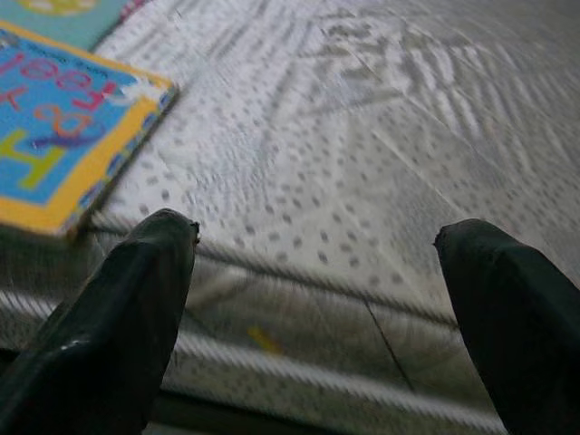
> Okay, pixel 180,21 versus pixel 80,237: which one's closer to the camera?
pixel 80,237
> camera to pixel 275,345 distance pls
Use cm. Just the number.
24.1
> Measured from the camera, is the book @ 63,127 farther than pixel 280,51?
No
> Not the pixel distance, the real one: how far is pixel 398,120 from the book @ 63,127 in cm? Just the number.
30.1
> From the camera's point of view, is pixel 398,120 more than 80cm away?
No
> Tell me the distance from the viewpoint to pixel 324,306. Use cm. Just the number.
23.0
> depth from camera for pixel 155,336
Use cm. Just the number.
7.4
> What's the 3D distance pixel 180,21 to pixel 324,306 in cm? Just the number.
35.4
